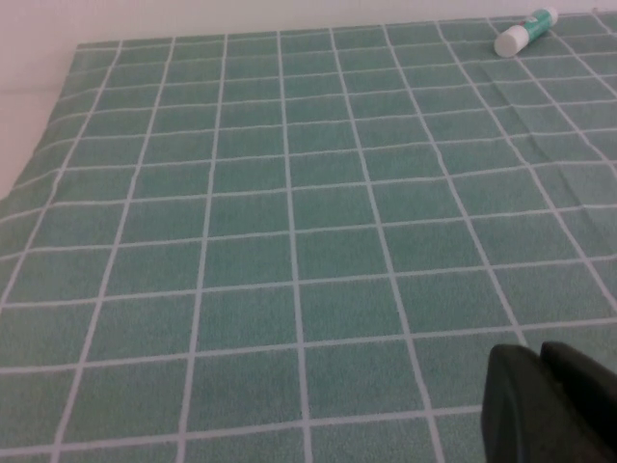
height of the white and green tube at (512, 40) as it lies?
2.0 cm
